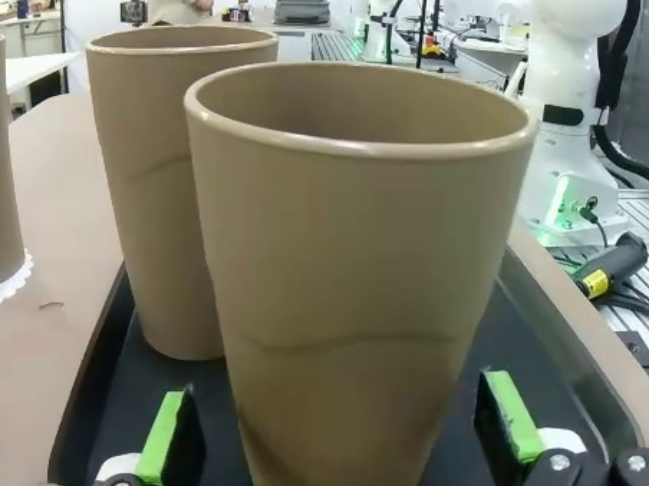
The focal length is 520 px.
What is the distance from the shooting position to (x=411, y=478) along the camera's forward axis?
15.8 centimetres

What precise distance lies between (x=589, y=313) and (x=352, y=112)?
0.239m

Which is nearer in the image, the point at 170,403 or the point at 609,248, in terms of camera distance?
the point at 170,403

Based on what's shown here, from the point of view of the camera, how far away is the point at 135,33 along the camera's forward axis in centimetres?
23.1

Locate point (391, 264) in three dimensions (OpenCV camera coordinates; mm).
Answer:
(13, 4, 100)

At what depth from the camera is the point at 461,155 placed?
9.1 centimetres

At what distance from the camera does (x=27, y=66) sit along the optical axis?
111.2 centimetres

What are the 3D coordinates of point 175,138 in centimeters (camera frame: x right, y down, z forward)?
(-5.7, -4.0, 19.1)

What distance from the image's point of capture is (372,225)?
0.095 metres

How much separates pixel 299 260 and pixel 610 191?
2.475 ft

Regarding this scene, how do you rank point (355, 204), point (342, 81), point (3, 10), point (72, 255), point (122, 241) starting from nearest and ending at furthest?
1. point (355, 204)
2. point (342, 81)
3. point (122, 241)
4. point (72, 255)
5. point (3, 10)

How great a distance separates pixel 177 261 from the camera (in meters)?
0.223

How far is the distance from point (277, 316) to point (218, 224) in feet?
0.078

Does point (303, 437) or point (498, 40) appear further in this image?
point (498, 40)

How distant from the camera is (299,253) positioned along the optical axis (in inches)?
3.99

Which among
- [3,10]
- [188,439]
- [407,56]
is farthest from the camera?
[3,10]

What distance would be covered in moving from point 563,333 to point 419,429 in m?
0.180

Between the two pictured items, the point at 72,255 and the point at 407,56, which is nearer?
the point at 72,255

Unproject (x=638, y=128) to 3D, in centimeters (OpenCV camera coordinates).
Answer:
(234.2, -84.3, 333.8)

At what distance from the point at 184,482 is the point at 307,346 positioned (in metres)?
0.046

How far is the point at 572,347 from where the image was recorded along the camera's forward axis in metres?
0.267

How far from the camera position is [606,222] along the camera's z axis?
69.8 cm

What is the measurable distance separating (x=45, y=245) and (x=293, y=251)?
1.072 feet
